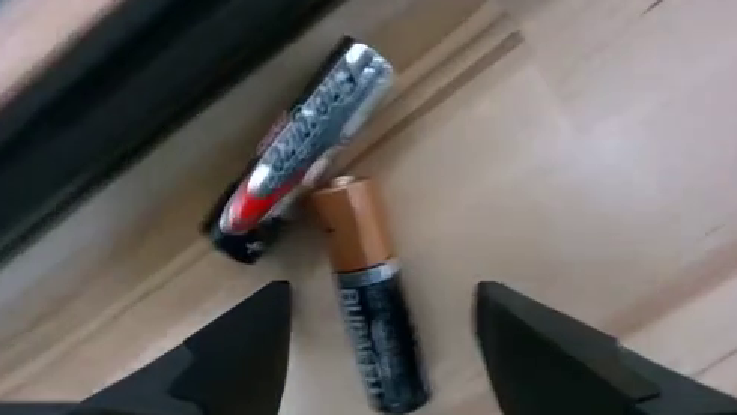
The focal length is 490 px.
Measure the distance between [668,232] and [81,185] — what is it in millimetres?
123

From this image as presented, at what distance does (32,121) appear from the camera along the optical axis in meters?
0.09

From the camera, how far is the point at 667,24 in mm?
96

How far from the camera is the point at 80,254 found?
4.16 inches

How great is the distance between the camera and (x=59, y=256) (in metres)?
0.11

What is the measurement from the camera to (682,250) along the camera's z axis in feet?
0.33

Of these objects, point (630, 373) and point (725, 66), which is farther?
point (725, 66)

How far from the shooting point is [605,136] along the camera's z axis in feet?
0.33

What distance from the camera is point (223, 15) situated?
9.2cm

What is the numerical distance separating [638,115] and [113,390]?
4.04 inches

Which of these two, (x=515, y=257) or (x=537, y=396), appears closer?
(x=537, y=396)

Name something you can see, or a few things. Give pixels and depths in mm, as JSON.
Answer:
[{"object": "copper-and-black battery", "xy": [367, 308], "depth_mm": 93}, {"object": "black rail", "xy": [89, 98], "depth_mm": 93}, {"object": "silver-and-red battery", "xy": [300, 143], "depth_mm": 87}]

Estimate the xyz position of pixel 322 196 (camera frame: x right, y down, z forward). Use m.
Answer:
(-0.009, -0.002, 0.092)

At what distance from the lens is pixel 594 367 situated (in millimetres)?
68

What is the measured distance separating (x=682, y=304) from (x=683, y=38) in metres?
0.05

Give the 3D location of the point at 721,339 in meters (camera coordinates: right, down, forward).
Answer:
(0.074, 0.028, 0.104)

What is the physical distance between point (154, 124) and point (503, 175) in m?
0.07
